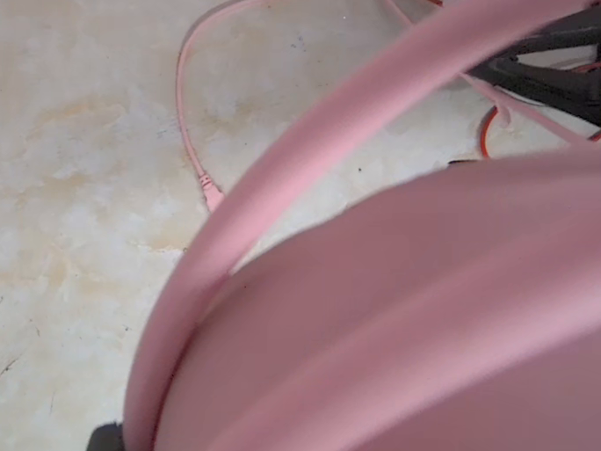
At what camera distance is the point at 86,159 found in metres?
0.414

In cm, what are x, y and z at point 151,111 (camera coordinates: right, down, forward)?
(-11.1, -8.0, 42.8)

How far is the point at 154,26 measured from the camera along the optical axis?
43.2cm

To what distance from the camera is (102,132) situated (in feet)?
1.371

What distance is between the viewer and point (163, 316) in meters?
0.080

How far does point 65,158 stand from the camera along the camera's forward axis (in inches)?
16.18

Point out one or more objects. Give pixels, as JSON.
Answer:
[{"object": "pink headband", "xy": [472, 25]}]

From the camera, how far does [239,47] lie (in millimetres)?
446

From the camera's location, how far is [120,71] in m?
0.424

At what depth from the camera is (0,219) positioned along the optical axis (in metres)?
0.397

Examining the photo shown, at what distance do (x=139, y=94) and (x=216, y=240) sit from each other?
0.383 metres

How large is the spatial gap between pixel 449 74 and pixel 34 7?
43.7 centimetres

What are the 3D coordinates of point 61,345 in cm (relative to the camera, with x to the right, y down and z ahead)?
(-16.7, 8.0, 40.4)
